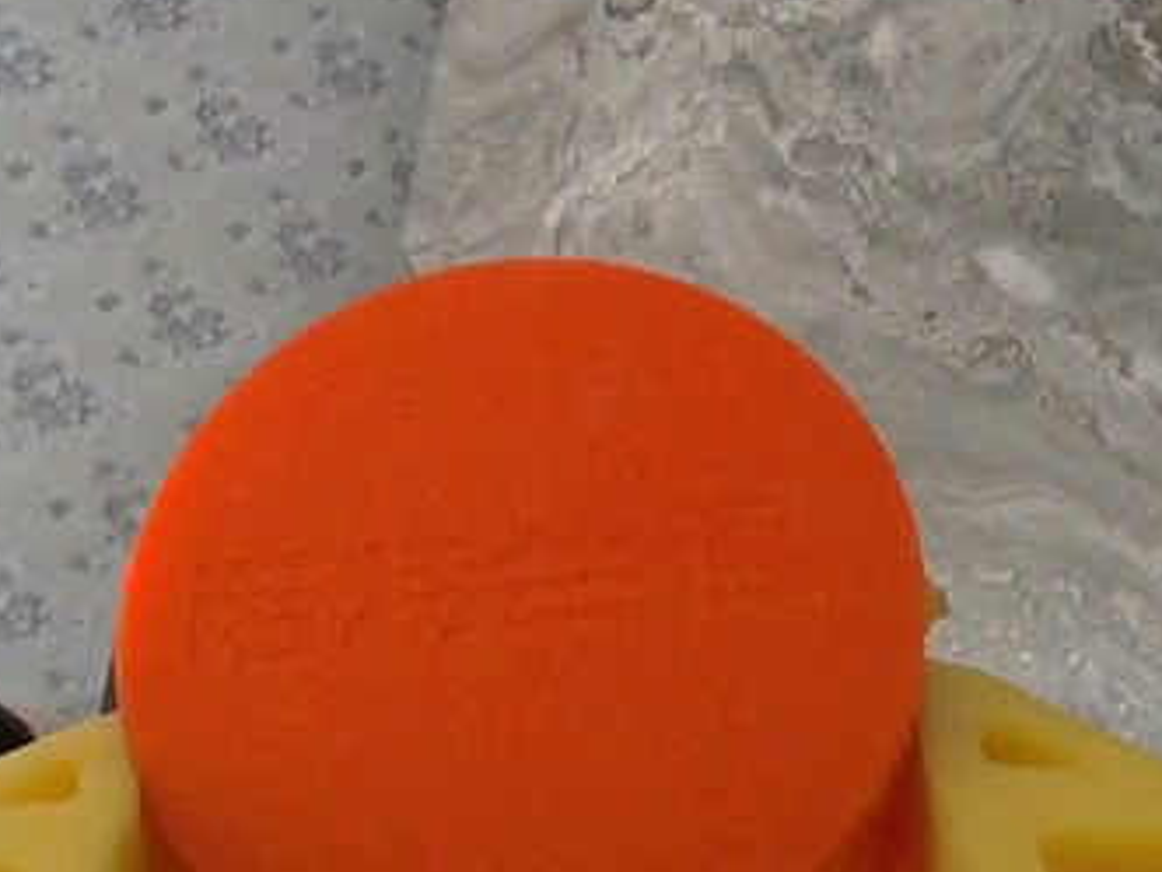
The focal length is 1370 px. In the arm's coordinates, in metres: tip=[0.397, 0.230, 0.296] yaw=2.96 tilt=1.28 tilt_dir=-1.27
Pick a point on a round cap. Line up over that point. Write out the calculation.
Round cap: pixel (523, 625)
Going straight down, the gripper lands at: (524, 774)
Offset right in the picture ≈ 0.016 m
Offset up in the picture ≈ 0.004 m
Picture right, in the arm's axes = (cos(yaw), sin(yaw)) = (cos(2.96), sin(2.96)) = (-0.984, 0.181)
Picture up, in the arm's axes = (-sin(yaw), cos(yaw)) = (-0.181, -0.984)
Move = offset right × picture right + offset up × picture up = 0.016 × (-0.984, 0.181) + 0.004 × (-0.181, -0.984) = (-0.016, -0.001) m
Goal = tip + move = (0.397, 0.230) + (-0.016, -0.001) = (0.381, 0.229) m
Distance to move = √((-0.016)² + (-0.001)²) = 0.016 m
Already lined up (within 0.02 m)? 0.016 < 0.02, so yes
